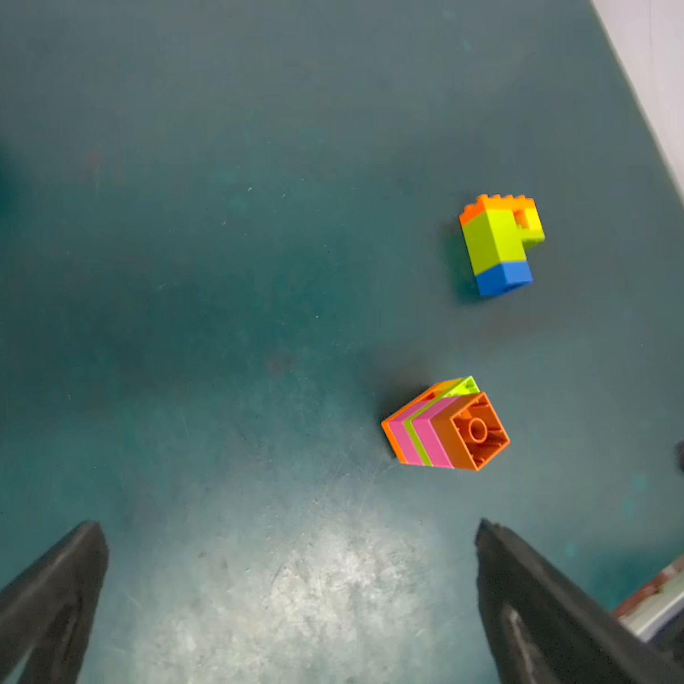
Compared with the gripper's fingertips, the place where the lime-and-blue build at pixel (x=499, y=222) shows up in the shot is higher.
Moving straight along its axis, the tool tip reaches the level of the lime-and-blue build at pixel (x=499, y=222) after 27.9 cm.
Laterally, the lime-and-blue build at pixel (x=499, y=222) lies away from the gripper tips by 18.1 cm right.
